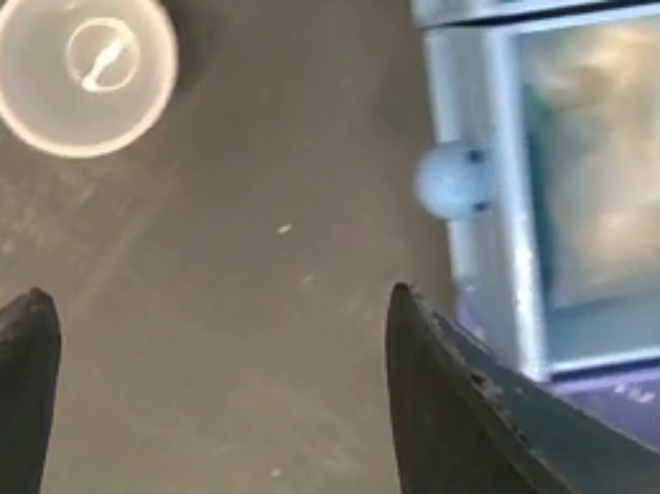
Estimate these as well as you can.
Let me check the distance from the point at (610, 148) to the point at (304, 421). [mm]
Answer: 117
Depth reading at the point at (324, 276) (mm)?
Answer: 286
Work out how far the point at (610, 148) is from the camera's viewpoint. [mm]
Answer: 242
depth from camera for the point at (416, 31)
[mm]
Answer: 272
